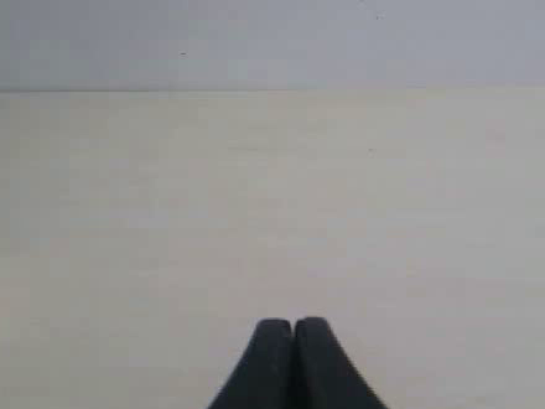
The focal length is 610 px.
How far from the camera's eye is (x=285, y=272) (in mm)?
422

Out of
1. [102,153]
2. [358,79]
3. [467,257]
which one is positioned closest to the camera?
[467,257]

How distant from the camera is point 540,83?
0.675 metres

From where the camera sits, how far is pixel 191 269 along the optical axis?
0.427 meters

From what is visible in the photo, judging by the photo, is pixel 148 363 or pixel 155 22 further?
pixel 155 22

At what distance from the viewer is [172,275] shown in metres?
0.421

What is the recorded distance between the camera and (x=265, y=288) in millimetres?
408

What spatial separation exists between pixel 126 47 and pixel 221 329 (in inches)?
15.81

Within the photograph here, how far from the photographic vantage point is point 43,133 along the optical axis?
607mm

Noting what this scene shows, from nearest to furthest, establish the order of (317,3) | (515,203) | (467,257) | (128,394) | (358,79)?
(128,394), (467,257), (515,203), (317,3), (358,79)

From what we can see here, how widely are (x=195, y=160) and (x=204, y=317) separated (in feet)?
0.674

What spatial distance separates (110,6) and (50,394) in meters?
0.436

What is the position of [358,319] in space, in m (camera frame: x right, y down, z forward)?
(0.054, 0.072, 0.382)

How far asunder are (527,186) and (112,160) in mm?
363

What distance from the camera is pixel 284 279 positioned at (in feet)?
1.361

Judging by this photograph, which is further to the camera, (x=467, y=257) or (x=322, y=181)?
(x=322, y=181)

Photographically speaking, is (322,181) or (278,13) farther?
(278,13)

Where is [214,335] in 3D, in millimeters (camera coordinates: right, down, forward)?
(-35, 79, 374)

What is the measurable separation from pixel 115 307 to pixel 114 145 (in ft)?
0.755

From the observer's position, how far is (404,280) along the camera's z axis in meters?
0.412

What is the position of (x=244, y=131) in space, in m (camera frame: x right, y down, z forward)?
(-0.028, -0.072, 0.605)

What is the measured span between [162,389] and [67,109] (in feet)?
1.329

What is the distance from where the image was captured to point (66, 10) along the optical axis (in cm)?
64.7
